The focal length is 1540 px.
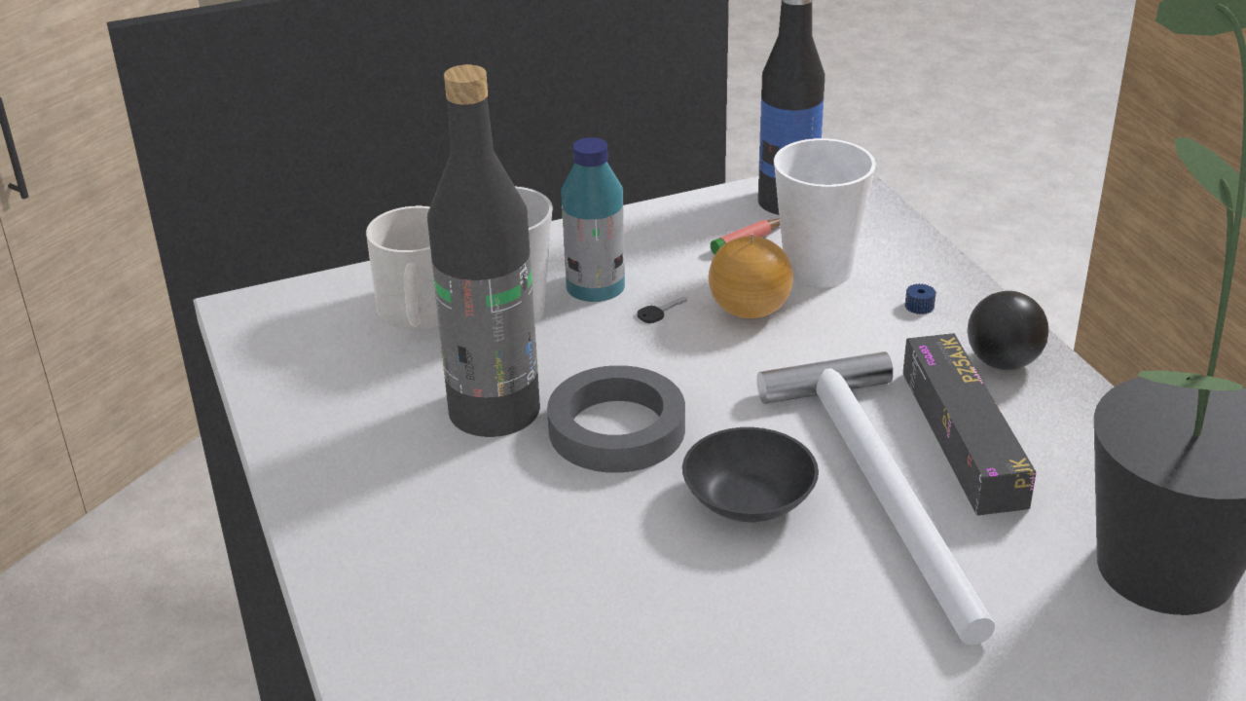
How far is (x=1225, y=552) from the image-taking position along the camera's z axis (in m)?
1.020

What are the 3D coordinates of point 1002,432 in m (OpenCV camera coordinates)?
(0.289, 0.063, 1.176)

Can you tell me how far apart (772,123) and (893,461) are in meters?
0.432

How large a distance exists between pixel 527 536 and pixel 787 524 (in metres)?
0.194

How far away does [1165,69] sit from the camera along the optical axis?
1654 millimetres

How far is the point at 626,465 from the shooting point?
1203 millimetres

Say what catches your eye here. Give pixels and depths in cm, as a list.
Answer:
- bottle (593, 225): 135.9 cm
- mug (403, 269): 133.9 cm

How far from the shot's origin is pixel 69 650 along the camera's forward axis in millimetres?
2335

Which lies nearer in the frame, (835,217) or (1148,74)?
(835,217)

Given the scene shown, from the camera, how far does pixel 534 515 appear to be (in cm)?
116.7

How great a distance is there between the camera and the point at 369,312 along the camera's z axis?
55.13 inches

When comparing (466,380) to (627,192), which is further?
(627,192)

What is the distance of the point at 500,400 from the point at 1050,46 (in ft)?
10.434

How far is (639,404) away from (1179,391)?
0.426 m

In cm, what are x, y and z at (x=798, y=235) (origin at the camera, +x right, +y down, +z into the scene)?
(15.8, -10.4, 138.6)

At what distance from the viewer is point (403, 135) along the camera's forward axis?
1.796m

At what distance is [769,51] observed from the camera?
13.307 feet
